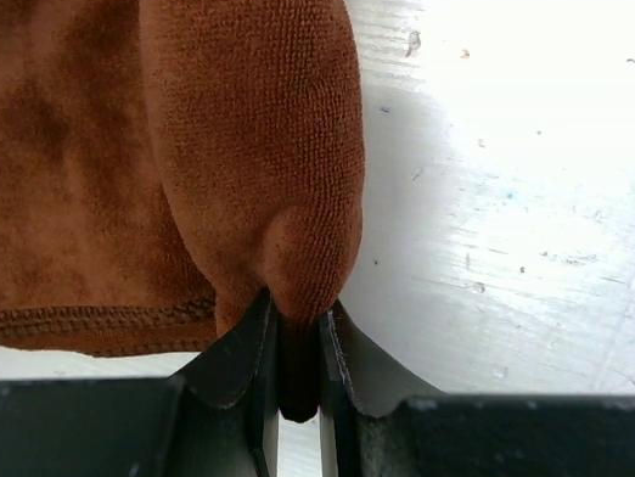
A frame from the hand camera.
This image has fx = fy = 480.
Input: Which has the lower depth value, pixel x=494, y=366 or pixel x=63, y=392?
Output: Pixel x=63, y=392
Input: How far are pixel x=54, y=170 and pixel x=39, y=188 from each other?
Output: ~0.3 inches
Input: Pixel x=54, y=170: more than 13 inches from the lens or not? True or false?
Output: False
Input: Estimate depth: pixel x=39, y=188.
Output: ~6.1 inches
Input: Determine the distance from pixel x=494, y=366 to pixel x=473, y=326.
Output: ~0.7 inches
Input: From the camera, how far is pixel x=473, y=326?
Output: ~6.4 inches
